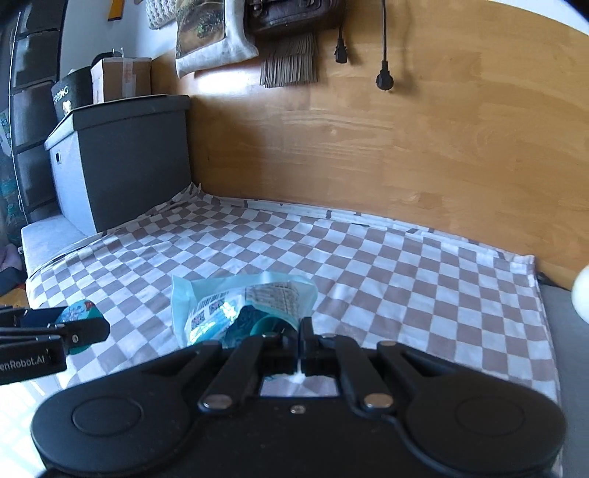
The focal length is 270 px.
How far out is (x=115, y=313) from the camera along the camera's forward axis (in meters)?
0.35

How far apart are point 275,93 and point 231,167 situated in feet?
0.83

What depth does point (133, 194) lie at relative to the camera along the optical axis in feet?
2.09

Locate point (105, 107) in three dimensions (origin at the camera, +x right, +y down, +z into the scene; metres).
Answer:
(-0.479, -0.363, 0.472)

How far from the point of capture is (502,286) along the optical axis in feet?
1.29

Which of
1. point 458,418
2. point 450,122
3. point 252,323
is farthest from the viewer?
point 450,122

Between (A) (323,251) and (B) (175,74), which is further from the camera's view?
(B) (175,74)

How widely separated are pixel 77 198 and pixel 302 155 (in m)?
0.66

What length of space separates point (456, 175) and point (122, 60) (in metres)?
1.06

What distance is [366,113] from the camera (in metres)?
0.49

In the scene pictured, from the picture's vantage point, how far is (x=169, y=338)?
1.048 ft

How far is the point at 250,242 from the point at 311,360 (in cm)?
48.5

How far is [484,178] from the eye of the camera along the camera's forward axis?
1.370 ft

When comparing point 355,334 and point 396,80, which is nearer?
point 355,334

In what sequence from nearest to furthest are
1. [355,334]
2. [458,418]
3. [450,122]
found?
[458,418] → [355,334] → [450,122]

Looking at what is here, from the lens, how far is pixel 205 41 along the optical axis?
45.4cm

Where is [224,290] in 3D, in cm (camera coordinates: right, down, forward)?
(-3.8, 1.8, 13.2)

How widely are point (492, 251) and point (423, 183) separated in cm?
20.1

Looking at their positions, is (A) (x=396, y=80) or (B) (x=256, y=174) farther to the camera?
(B) (x=256, y=174)

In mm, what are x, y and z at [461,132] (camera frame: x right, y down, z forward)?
(298, -226, 405)

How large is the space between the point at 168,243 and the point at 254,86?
1.420ft

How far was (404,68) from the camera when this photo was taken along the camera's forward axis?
1.322 feet

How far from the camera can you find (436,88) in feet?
1.28
